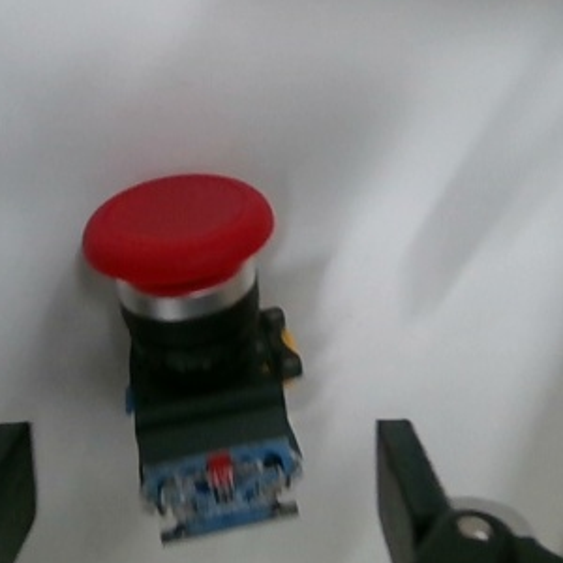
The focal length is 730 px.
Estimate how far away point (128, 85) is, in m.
0.155
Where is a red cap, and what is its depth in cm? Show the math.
Pixel: (175, 235)
Endpoints: (91, 261), (268, 206)
Apparent span = √((268 - 91)² + (261 - 206)²) = 185 px
Actual span ≈ 3.9 cm
Distance from the camera = focal length · actual span / apparent span = 730 · 3.9 / 185 = 15.4 cm
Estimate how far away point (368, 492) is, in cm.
21.4
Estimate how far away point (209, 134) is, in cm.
16.3
